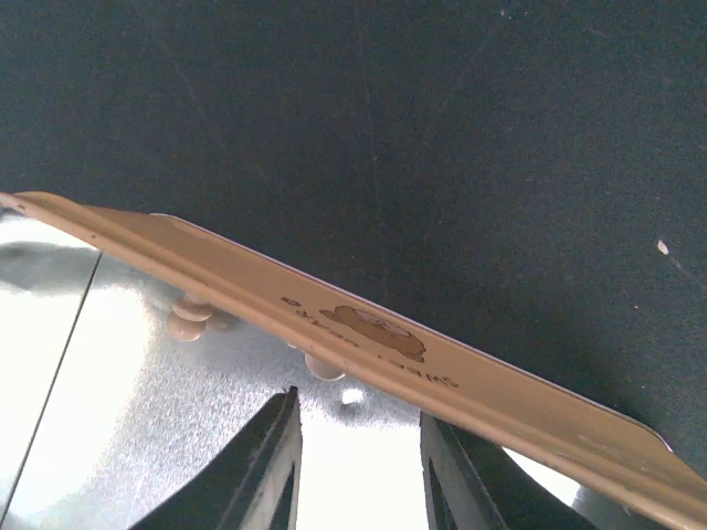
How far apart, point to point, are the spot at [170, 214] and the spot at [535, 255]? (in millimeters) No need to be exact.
109 mm

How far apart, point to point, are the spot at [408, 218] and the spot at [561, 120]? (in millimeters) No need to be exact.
49 mm

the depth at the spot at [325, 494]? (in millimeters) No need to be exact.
126 mm

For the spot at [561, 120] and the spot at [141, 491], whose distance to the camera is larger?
The spot at [141, 491]

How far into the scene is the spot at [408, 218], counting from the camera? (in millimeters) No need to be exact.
123 mm

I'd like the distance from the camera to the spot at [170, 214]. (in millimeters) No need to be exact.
136 mm

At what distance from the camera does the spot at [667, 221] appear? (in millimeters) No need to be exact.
112 mm

